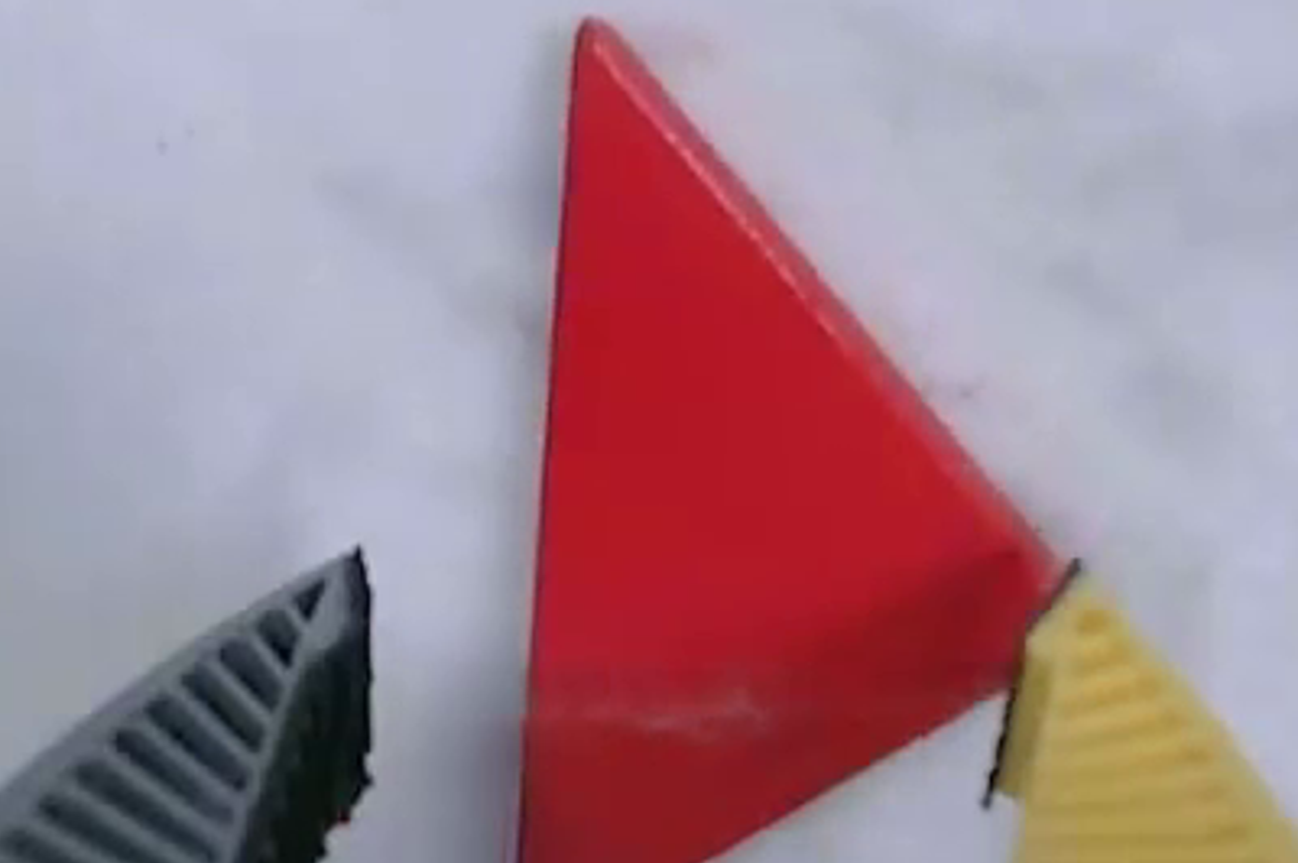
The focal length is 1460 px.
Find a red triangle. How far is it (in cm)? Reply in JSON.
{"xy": [790, 579], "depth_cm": 13.5}
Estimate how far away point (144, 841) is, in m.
0.091
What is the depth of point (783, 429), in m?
0.131
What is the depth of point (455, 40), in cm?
14.4
